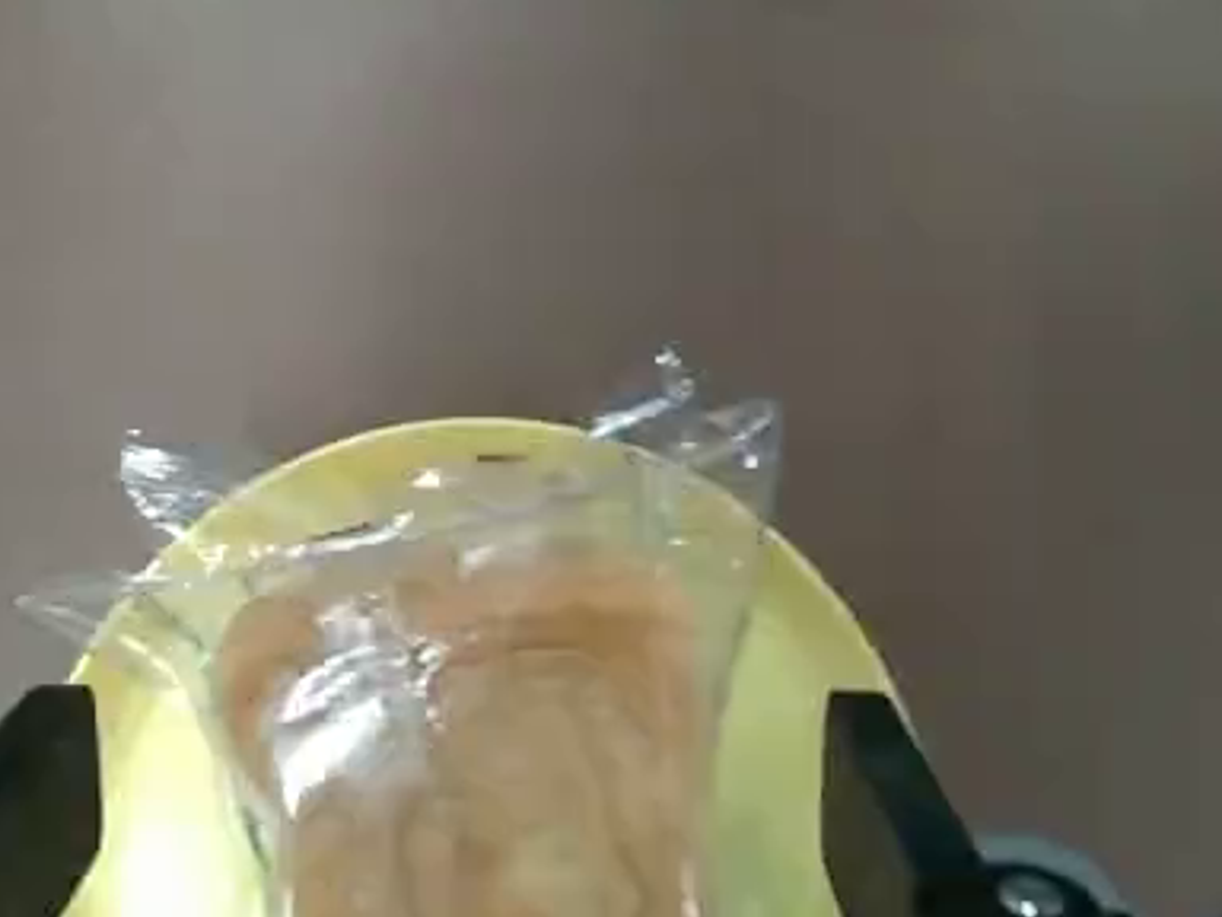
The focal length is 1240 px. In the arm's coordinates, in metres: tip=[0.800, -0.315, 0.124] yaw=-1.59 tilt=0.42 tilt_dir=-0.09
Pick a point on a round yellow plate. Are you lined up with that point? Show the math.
Round yellow plate: at (160, 864)
Spot straight below the gripper: (479, 700)
Offset right in the image ~ -0.069 m
Offset up in the image ~ -0.035 m
Image right, in the arm's axes = (cos(yaw), sin(yaw)) = (cos(-1.59), sin(-1.59)) = (-0.019, -1.000)
Image up, in the arm's axes = (-sin(yaw), cos(yaw)) = (1.000, -0.019)
Move = offset right * image right + offset up * image up = -0.069 * (-0.019, -1.000) + (-0.035) * (1.000, -0.019) = (-0.034, 0.070) m
Target = tip + move = (0.800, -0.315) + (-0.034, 0.070) = (0.766, -0.245) m
Distance to move = sqrt((-0.034)**2 + 0.070**2) = 0.078 m
Lined up (within 0.02 m)? 0.078 >= 0.02, so no
